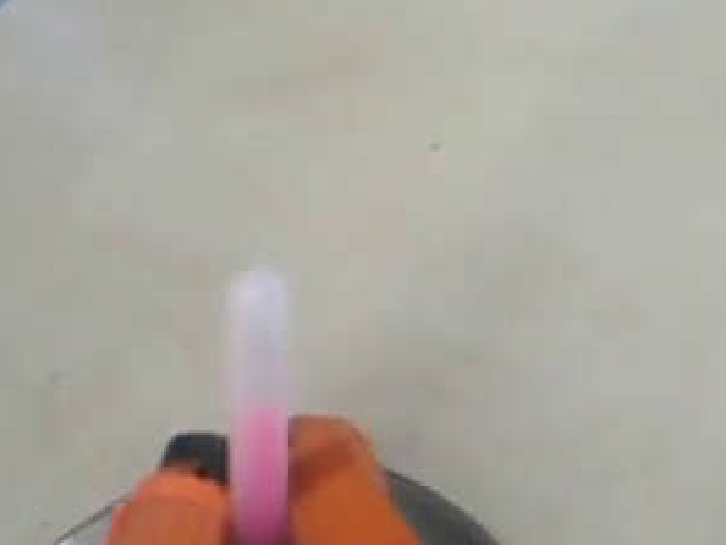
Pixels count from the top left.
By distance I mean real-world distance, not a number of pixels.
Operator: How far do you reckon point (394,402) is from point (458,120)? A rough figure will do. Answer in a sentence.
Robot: They're about 145mm apart.
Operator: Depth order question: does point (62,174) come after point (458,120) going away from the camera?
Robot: yes
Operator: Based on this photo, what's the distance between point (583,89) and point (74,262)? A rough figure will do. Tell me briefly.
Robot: Roughly 265mm in a straight line.
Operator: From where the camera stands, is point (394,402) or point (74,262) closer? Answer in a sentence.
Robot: The nearer one is point (394,402).
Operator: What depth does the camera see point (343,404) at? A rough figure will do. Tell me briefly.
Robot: About 445mm from the camera.
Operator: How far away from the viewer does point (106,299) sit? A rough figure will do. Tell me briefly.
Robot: Somewhere near 562mm.
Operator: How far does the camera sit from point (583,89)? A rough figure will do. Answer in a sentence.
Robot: I'd say 496mm.
